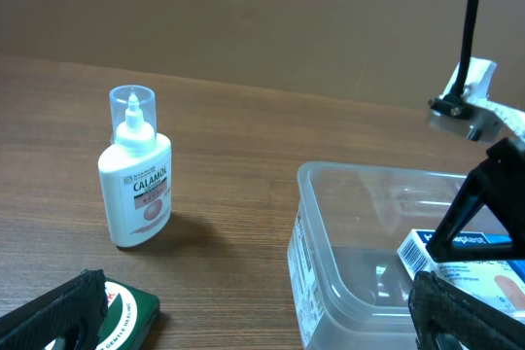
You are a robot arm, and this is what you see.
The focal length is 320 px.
Input: From the TCP, which is closer: the container at (364, 204) or the white Calamol bottle? Tell me briefly.
Output: It's the white Calamol bottle.
